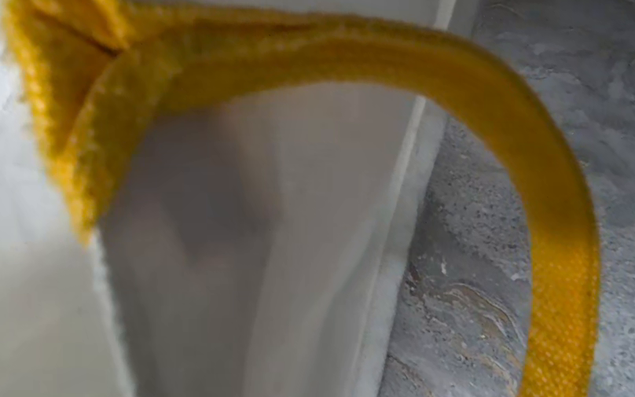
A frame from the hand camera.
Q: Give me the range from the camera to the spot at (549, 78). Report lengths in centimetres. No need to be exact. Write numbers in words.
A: Twenty-eight centimetres
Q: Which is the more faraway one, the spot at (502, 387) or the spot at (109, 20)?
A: The spot at (502, 387)
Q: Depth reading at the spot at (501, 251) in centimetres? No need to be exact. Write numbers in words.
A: Twenty-eight centimetres
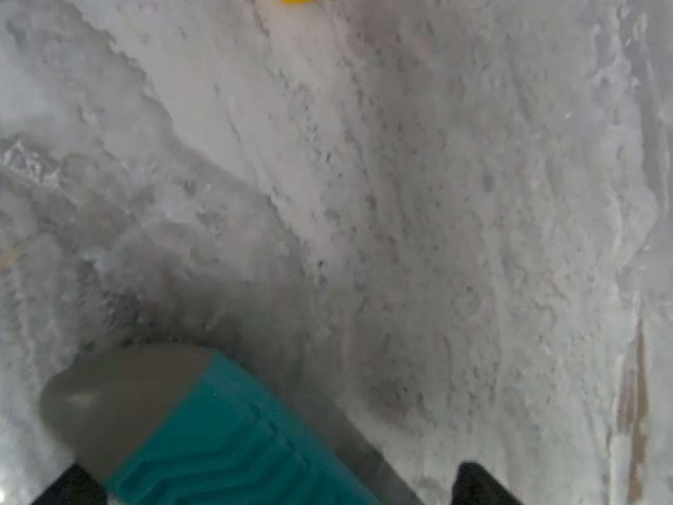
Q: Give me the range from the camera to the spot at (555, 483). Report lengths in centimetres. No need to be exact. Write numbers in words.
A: Thirteen centimetres
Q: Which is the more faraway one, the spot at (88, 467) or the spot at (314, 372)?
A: The spot at (314, 372)
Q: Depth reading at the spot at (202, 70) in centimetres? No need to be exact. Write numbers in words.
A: Nine centimetres
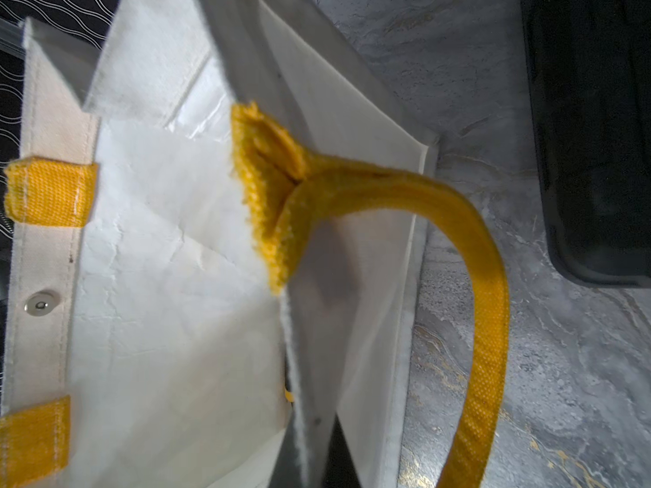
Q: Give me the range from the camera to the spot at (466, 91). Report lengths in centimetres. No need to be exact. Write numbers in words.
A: Twenty-seven centimetres
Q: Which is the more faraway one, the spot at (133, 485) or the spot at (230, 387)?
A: The spot at (230, 387)
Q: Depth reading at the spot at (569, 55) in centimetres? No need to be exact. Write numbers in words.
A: Seventeen centimetres
